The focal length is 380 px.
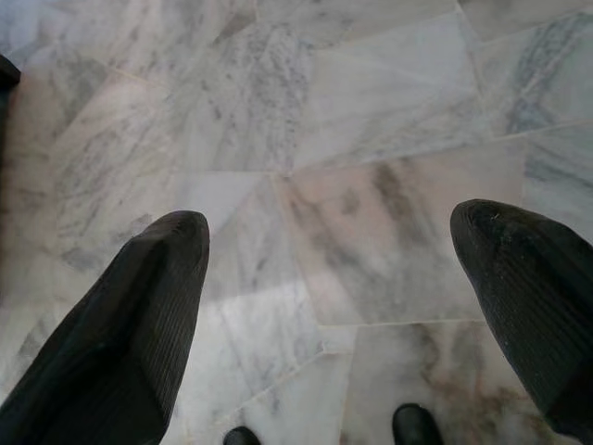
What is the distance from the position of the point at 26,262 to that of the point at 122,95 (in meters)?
0.511

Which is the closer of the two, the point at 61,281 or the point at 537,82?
the point at 537,82

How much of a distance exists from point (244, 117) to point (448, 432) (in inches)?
29.10

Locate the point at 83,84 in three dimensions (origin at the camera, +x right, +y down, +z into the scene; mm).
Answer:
(-633, -400, 1105)

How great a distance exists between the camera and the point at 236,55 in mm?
945

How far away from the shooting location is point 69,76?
3.734 feet

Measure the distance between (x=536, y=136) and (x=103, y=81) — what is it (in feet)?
3.613

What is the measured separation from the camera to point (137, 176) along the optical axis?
0.937 meters

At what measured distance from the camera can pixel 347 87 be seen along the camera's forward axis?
0.829m

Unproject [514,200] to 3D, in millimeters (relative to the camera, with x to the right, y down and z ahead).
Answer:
(376, -34, 654)

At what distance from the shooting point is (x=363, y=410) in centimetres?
63.1

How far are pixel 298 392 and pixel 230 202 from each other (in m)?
0.408

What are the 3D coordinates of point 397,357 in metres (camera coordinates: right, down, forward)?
(0.167, 0.231, 0.637)

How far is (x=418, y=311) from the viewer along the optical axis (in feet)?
2.122

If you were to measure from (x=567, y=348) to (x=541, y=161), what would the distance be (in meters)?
0.724

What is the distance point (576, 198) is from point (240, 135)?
66.6 cm

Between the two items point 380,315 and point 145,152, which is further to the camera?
point 145,152

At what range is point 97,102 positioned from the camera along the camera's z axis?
1.063 m

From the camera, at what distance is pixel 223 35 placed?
979mm

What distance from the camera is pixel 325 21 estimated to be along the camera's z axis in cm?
89.4
